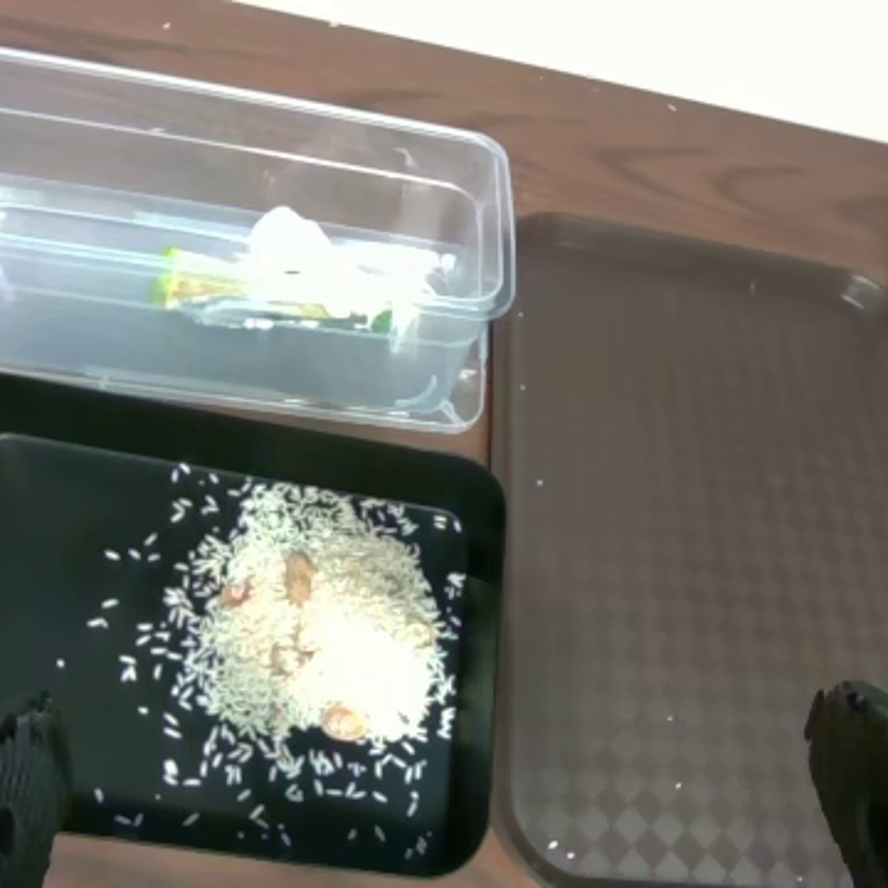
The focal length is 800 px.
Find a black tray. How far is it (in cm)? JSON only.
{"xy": [38, 479], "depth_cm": 38.8}
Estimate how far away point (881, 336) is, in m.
0.552
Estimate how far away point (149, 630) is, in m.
0.360
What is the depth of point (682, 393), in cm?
49.3
